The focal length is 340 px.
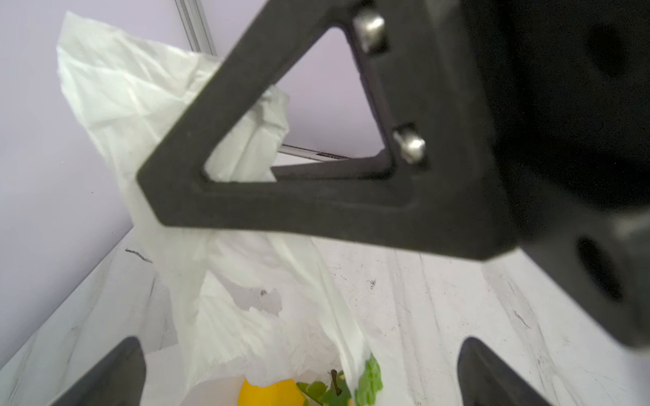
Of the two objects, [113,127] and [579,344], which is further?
[579,344]

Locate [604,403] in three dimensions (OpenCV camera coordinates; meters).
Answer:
(0.266, 0.176, 0.368)

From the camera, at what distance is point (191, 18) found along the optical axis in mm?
578

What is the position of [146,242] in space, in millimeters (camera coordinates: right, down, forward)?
(-49, 10, 93)

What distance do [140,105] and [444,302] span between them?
433mm

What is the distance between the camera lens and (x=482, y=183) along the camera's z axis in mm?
59

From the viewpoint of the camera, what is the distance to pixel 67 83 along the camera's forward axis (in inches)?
2.81

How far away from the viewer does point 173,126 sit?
0.241 feet

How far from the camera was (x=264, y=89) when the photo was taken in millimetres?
65

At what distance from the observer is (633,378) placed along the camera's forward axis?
380mm

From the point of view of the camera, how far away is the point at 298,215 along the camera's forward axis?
0.241 feet

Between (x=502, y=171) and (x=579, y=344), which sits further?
(x=579, y=344)

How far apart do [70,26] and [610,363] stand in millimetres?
507

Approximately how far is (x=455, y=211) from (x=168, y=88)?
6.5 cm

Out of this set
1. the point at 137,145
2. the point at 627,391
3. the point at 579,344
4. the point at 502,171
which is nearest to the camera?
the point at 502,171

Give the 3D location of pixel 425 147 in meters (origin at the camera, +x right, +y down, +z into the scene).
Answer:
(0.017, -0.009, 0.060)

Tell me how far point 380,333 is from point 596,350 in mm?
223

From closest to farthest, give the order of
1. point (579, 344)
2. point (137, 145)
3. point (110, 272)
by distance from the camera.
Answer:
point (137, 145), point (579, 344), point (110, 272)

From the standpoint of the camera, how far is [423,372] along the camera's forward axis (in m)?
0.397

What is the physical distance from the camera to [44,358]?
439 mm

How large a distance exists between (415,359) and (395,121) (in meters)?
0.395

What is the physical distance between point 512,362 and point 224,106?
429 mm

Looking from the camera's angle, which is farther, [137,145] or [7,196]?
[7,196]
